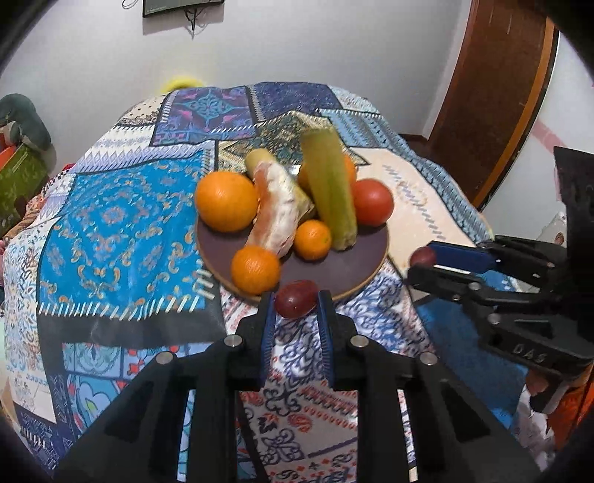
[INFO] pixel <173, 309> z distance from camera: 0.160 meters
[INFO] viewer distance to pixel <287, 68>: 1.049 meters
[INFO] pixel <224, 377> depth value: 0.062 meters
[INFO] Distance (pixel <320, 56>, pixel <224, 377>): 1.507 meters
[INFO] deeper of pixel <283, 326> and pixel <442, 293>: pixel <283, 326>
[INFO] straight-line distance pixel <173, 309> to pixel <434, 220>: 0.327 meters
